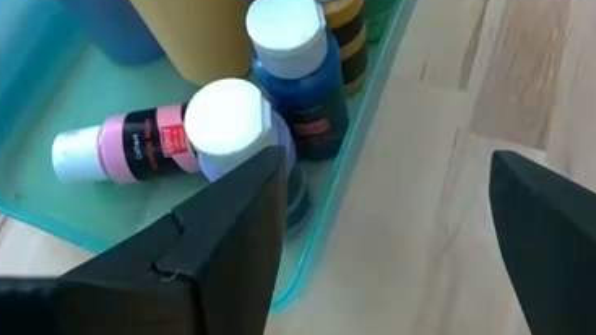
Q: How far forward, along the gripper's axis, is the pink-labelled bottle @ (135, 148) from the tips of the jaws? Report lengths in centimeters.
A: 11.4 cm
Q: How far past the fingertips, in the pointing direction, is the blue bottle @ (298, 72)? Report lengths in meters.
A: 0.082 m
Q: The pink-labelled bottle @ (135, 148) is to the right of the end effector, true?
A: no
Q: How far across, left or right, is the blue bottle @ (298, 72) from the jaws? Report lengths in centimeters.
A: left: 2.6 cm
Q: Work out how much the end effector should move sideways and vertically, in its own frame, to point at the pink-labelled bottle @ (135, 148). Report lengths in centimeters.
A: left: 10.3 cm, then down: 4.9 cm
